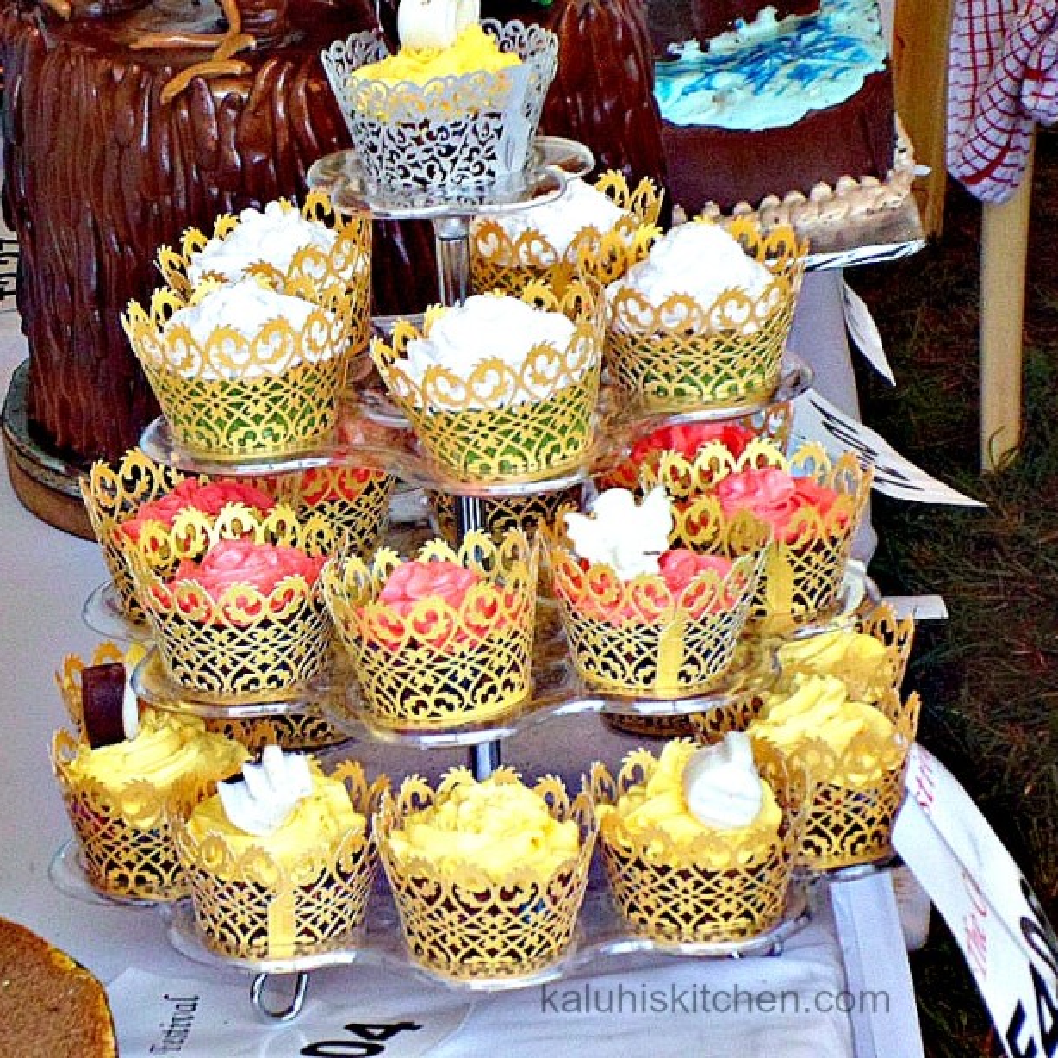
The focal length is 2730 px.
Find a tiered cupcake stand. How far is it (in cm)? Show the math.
Pixel: (467, 510)
Edge pixels: (467, 200), (467, 986)
Size in pixels = 986 − 200 = 786 px
Real size ≈ 29.7 cm
Depth = focal length × real size / size in pixels = 2730 × 29.7 / 786 = 103.2 cm
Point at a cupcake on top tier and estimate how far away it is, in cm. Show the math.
Pixel: (245, 364)
Edge pixels: (136, 354), (345, 374)
Size in pixels = √((345 − 136)² + (374 − 354)²) = 210 px
Real size ≈ 7.9 cm
Depth = focal length × real size / size in pixels = 2730 × 7.9 / 210 = 102.7 cm
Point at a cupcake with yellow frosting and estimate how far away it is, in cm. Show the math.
Pixel: (486, 872)
Edge pixels: (400, 788), (567, 950)
Size in pixels = √((567 − 400)² + (950 − 788)²) = 233 px
Real size ≈ 8.5 cm
Depth = focal length × real size / size in pixels = 2730 × 8.5 / 233 = 99.6 cm
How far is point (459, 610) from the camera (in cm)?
99.0
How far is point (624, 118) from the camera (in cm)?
128.0
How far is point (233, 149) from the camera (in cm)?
124.5
